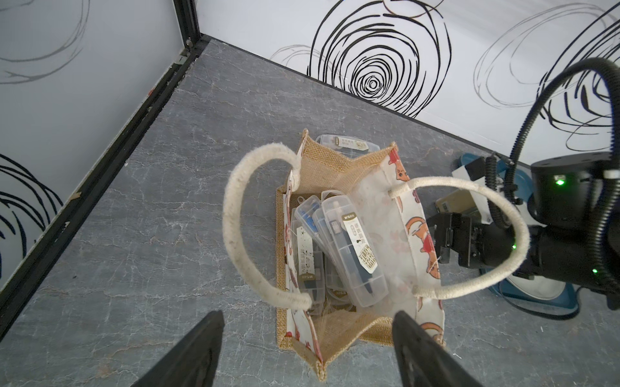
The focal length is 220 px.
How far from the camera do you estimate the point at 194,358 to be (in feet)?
0.231

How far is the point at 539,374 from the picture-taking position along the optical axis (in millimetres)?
363

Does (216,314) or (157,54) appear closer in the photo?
(216,314)

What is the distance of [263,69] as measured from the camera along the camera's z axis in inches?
18.87

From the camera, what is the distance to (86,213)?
29.6 cm

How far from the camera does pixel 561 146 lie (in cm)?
56.0

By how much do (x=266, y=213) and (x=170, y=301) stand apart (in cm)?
16.6

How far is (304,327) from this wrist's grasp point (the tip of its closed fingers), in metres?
0.115

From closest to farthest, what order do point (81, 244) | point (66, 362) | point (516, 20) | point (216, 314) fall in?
point (216, 314) < point (66, 362) < point (81, 244) < point (516, 20)

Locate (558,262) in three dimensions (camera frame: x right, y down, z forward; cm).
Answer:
(26.3, 6.6, 22.7)

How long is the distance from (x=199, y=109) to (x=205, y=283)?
28.6 cm

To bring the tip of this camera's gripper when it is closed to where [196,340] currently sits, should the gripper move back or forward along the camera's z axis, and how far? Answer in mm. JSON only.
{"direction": "back", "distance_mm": 22}

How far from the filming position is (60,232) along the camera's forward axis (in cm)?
30.8

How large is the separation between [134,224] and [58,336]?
12.8cm

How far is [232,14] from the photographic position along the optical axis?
1.538 ft

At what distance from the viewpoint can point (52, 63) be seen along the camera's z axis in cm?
26.6

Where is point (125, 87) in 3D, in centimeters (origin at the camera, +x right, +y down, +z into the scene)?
(-31.7, -17.7, 37.7)

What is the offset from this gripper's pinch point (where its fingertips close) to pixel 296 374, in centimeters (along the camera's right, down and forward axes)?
(-1.5, 16.6, 18.3)

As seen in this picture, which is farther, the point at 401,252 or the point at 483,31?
the point at 483,31

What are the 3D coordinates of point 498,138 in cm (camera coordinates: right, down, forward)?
(50.9, -14.4, 57.9)

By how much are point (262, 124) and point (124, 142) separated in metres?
0.244

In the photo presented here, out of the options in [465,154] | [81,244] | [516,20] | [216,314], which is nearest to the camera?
[216,314]

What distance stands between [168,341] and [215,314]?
24.4cm

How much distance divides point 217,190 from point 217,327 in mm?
287

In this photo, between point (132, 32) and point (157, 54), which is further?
point (157, 54)

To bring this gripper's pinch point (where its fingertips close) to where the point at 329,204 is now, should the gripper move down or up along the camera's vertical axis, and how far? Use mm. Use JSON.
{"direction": "up", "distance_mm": 40}

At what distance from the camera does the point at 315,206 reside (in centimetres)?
31.0
